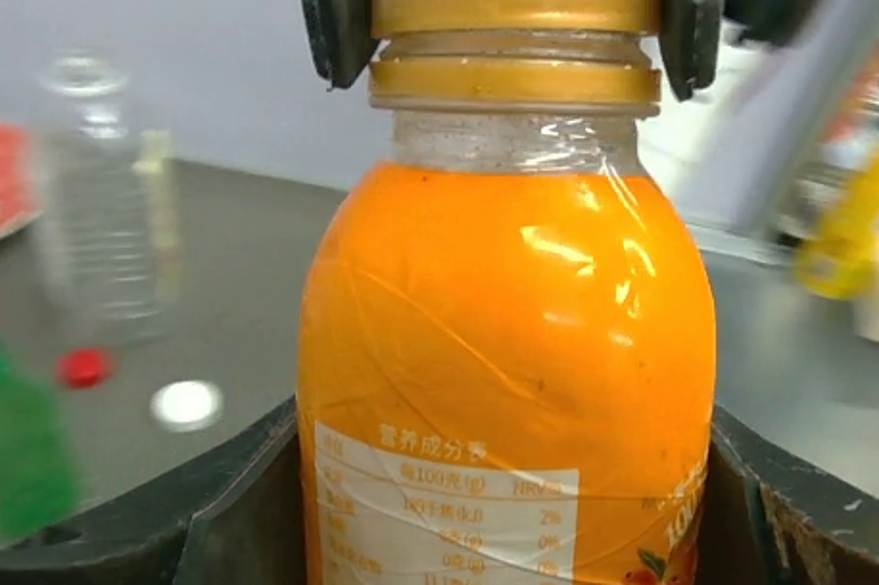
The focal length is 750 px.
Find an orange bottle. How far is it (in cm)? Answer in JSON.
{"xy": [509, 351], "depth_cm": 8.7}
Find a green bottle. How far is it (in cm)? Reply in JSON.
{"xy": [0, 432], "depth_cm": 41.1}
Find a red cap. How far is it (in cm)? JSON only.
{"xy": [87, 367], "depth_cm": 57.0}
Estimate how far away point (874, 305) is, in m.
0.778
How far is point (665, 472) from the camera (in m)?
0.093
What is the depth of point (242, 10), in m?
0.734
